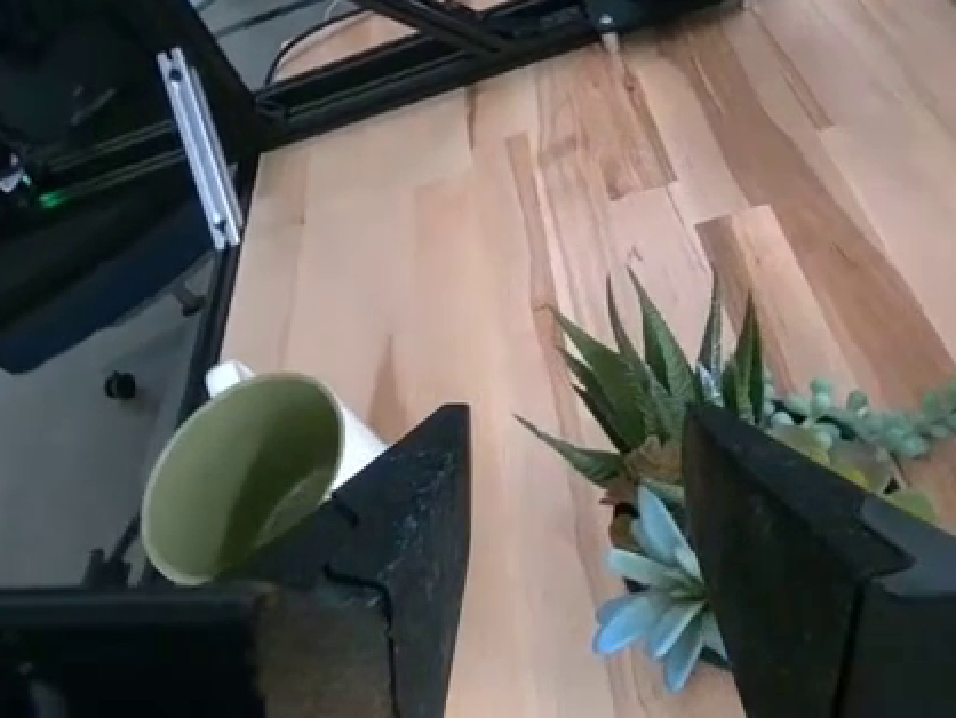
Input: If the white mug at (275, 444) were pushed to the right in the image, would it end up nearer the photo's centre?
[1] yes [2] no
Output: [1] yes
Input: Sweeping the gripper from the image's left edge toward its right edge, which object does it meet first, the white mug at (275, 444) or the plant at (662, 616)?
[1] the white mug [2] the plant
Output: [1] the white mug
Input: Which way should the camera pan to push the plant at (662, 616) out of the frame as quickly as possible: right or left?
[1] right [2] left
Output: [2] left
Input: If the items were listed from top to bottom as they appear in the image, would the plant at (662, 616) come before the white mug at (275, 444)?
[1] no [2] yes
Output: [1] no
